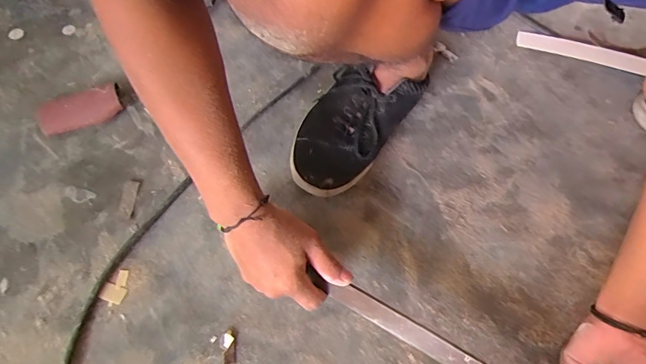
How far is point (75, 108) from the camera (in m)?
0.544
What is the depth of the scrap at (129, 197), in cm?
52.0
